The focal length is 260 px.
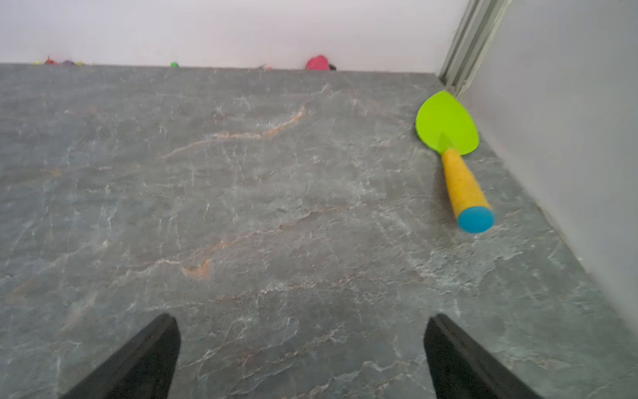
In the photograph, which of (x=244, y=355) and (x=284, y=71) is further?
(x=284, y=71)

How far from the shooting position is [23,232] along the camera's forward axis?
193 millimetres

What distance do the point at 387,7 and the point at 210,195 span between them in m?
0.339

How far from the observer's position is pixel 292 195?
0.247 meters

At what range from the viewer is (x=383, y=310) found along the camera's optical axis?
7.64 inches

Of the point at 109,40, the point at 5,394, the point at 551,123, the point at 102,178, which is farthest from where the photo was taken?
the point at 109,40

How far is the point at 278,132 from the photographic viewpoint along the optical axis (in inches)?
11.80

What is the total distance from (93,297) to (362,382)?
0.186 m

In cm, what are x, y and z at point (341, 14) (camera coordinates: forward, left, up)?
(36.0, -3.1, 24.5)

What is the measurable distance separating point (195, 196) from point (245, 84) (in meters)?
0.195

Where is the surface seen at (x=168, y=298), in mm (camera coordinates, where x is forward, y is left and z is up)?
(179, 106, -64)

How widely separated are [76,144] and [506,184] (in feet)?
1.490

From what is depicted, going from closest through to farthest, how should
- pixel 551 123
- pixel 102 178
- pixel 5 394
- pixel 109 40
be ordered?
pixel 5 394 → pixel 102 178 → pixel 551 123 → pixel 109 40

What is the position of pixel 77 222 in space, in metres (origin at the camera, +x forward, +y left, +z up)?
(0.204, 0.201, -0.018)

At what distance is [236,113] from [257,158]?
83mm

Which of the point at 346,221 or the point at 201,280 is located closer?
the point at 201,280

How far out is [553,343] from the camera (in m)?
0.195

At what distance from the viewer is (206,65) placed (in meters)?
0.385

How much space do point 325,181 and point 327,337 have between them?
0.429ft

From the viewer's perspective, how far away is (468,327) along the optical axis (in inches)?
7.65

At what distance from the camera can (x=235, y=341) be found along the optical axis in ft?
0.559

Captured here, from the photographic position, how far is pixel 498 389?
7.0cm
